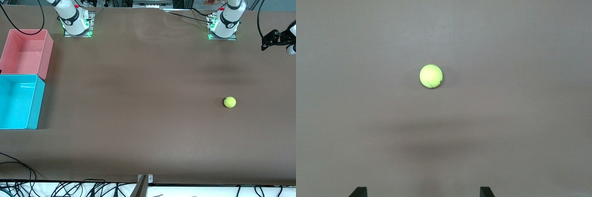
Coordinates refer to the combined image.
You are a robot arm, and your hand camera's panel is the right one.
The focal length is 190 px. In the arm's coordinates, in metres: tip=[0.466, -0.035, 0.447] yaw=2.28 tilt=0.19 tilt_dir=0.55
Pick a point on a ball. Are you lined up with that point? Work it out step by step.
Ball: pixel (430, 77)
Where the gripper would land: (436, 98)
Error right in the image ≈ -0.014 m
Error up in the image ≈ 0.068 m
Image right, in the arm's axes = (cos(yaw), sin(yaw)) = (cos(2.28), sin(2.28)) = (-0.651, 0.759)
Image up, in the arm's axes = (-sin(yaw), cos(yaw)) = (-0.759, -0.651)
Move = error right · image right + error up · image up = -0.014 · (-0.651, 0.759) + 0.068 · (-0.759, -0.651) = (-0.042, -0.055) m
Target = tip + move = (0.466, -0.035) + (-0.042, -0.055) = (0.424, -0.090) m
Length of the move = √((-0.042)² + (-0.055)²) = 0.069 m
Lined up (within 0.02 m)? 0.069 ≥ 0.02, so no
